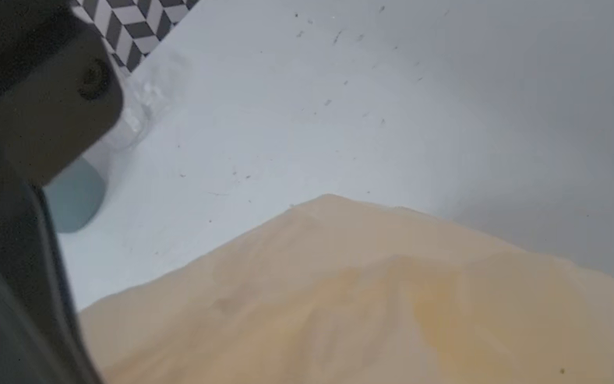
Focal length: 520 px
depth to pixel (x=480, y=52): 46.2 centimetres
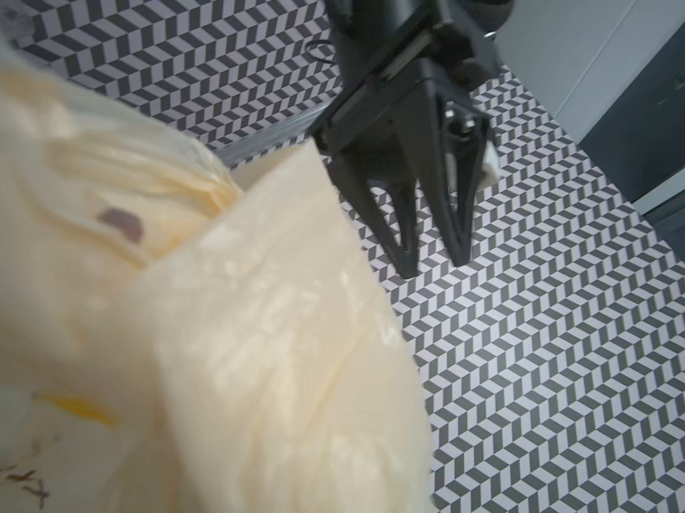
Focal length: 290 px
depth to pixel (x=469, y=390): 50.7 centimetres
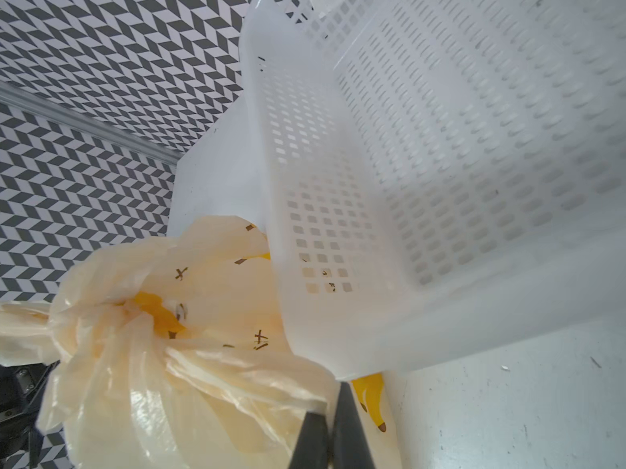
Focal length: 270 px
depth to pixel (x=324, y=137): 26.9 centimetres
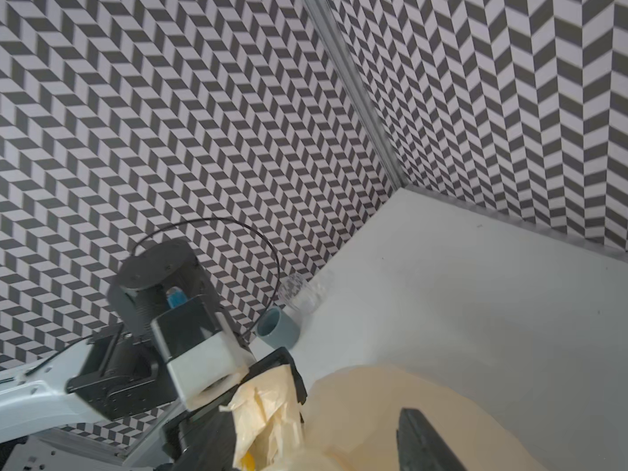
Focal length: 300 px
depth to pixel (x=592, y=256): 47.0 centimetres
